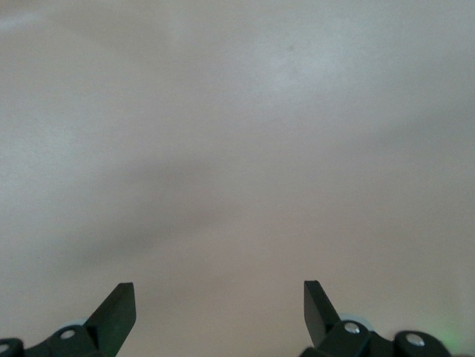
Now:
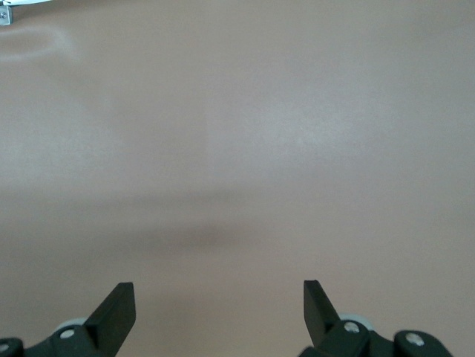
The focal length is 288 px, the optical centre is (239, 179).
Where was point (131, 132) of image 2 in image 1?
[205, 81]
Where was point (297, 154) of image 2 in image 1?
[402, 63]
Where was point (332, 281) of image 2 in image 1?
[453, 194]
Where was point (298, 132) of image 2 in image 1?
[400, 36]
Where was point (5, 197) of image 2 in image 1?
[69, 199]
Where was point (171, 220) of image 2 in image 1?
[273, 174]
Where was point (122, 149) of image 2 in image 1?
[199, 105]
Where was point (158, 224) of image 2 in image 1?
[260, 183]
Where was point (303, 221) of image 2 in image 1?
[416, 138]
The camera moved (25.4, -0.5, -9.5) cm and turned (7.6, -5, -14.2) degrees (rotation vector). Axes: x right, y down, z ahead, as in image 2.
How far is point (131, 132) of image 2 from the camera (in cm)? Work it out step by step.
Same point in image 1: (205, 81)
Lens distortion: small
Without the rotation = (205, 81) rotated by (-7.6, 5, 14.2) degrees = (250, 120)
Disparity in x = 250 − 131 = 119 px
Pixels from centre = 250 − 239 = 11 px
Depth = (focal length × move right − pixels from centre × move ahead) ÷ disparity = (288 × 25.4 − 11 × (-9.5)) ÷ 119 = (7315.2 − (-104.5)) ÷ 119 = 7419.7 ÷ 119 = 62.4 cm
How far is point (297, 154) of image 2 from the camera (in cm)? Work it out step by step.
Same point in image 1: (402, 63)
Lens distortion: small
Without the rotation = (402, 63) rotated by (-7.6, 5, 14.2) degrees = (450, 146)
Disparity in x = 450 − 297 = 153 px
Pixels from centre = 450 − 239 = 211 px
Depth = (focal length × move right − pixels from centre × move ahead) ÷ disparity = (288 × 25.4 − 211 × (-9.5)) ÷ 153 = (7315.2 − (-2004.5)) ÷ 153 = 9319.7 ÷ 153 = 60.9 cm
